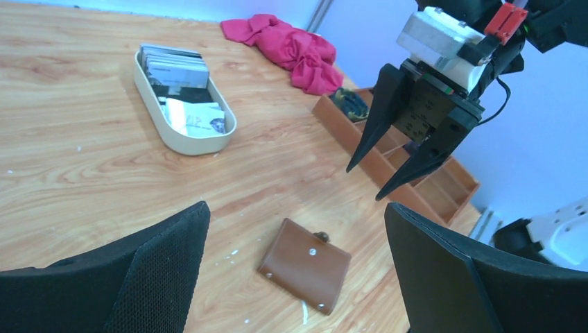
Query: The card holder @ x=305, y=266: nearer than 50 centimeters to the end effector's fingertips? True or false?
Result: true
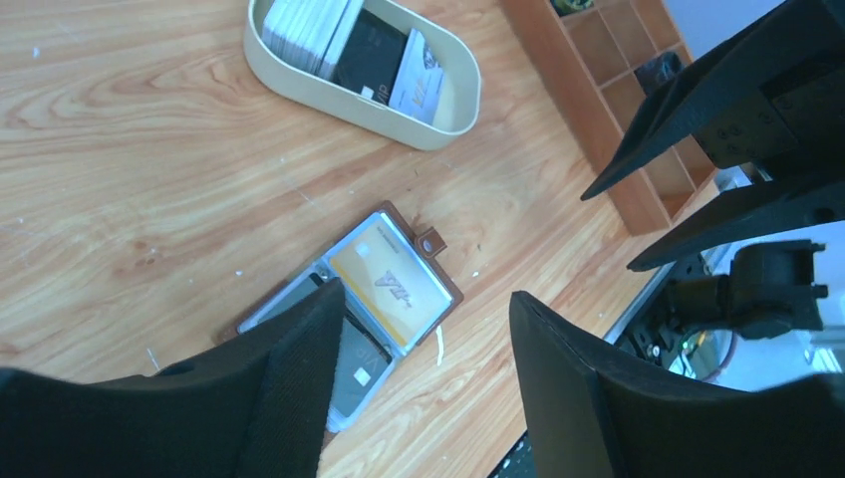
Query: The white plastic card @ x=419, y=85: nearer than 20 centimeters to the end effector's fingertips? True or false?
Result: false
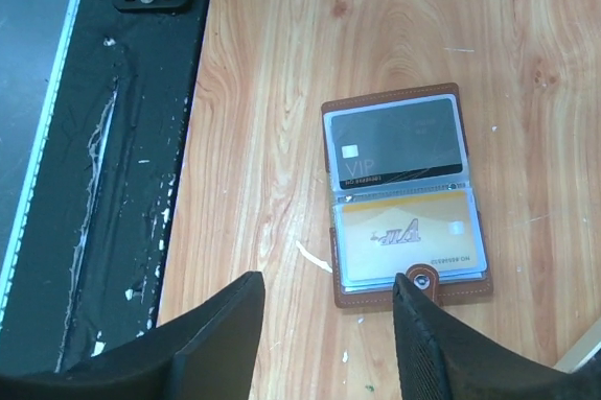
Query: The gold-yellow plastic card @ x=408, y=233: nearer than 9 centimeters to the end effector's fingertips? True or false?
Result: false
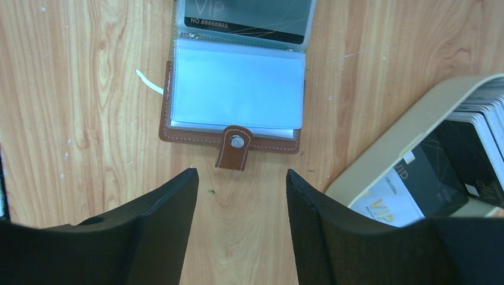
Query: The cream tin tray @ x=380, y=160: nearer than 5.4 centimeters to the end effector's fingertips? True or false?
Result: false
